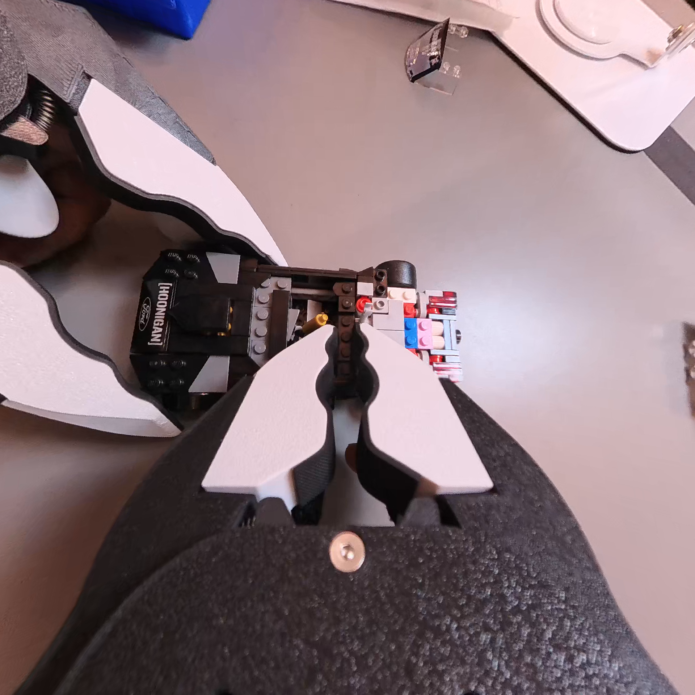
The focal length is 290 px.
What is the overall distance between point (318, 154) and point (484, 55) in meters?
0.172

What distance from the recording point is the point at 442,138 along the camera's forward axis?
0.684 ft

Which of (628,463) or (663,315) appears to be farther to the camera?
(663,315)

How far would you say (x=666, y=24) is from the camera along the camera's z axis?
0.885 feet

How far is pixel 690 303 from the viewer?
20.9cm

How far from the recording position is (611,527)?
165 mm

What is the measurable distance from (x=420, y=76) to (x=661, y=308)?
0.239 m

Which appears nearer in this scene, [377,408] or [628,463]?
[377,408]

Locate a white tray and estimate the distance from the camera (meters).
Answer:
(601,75), 0.242 meters

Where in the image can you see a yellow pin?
(316, 323)

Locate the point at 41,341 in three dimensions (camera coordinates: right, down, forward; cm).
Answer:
(-9.5, -0.2, 9.1)

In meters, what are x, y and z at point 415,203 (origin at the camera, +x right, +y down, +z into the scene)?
(0.045, -0.095, 0.193)

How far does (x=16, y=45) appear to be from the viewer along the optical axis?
78 millimetres

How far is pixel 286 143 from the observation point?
0.189 meters

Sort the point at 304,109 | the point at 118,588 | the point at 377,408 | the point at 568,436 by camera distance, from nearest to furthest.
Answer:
the point at 118,588 → the point at 377,408 → the point at 568,436 → the point at 304,109

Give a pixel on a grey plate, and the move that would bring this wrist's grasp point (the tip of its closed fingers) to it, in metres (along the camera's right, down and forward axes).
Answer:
(690,361), offset (0.234, 0.017, 0.054)

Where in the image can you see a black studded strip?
(344, 340)

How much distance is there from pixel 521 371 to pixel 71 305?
0.252 metres

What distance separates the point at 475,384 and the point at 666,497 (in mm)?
134

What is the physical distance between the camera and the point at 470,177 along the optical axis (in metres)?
0.205

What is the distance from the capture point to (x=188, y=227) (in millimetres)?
165

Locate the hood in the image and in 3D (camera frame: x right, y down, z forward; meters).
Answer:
(195, 312), at (-0.063, -0.015, 0.121)
